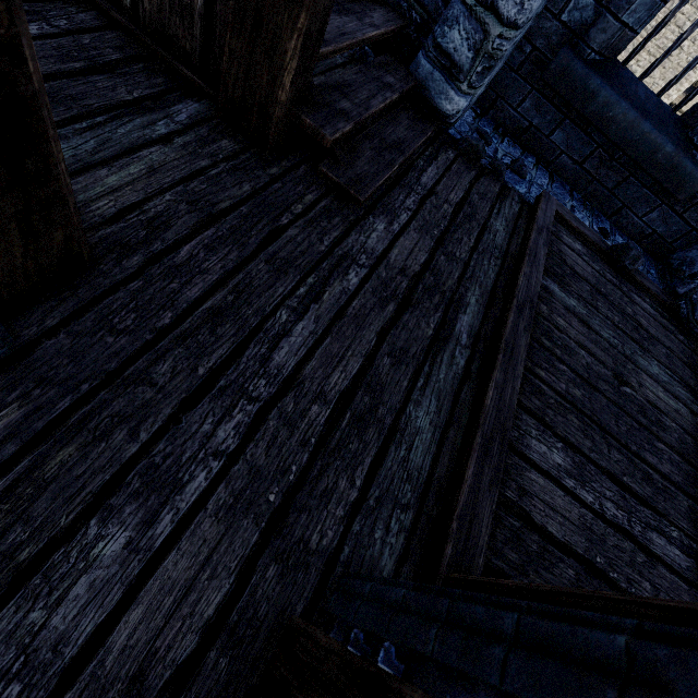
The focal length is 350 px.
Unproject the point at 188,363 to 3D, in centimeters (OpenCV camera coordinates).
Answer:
(-61, 6, 133)

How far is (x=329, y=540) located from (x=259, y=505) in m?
0.29

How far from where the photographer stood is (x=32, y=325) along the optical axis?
1.17 meters

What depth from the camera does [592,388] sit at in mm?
2250

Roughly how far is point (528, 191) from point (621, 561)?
122 inches

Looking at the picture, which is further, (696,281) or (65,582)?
(696,281)

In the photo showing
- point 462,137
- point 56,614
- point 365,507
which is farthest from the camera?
point 462,137

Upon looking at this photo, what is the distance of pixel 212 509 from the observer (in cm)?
116

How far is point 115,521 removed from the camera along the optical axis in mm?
1040

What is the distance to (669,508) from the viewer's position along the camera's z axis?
2033mm

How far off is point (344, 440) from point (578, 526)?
1243 millimetres

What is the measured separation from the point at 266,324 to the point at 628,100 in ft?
13.2

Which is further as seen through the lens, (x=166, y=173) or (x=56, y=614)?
(x=166, y=173)

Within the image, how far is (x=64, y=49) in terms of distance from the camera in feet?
5.79

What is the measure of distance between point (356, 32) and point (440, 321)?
6.49 feet

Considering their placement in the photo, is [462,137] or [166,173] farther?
[462,137]

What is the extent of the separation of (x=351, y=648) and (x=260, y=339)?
110 centimetres

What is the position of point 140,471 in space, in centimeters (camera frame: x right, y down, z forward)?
(-67, 39, 112)

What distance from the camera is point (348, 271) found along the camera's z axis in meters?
1.92

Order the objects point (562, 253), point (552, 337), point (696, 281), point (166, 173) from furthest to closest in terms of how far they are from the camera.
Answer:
point (696, 281) > point (562, 253) > point (552, 337) > point (166, 173)

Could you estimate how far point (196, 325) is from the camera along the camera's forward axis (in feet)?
4.65

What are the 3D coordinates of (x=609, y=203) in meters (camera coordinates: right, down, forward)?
(2.90, -1.63, 3.90)

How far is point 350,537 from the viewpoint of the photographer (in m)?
1.30
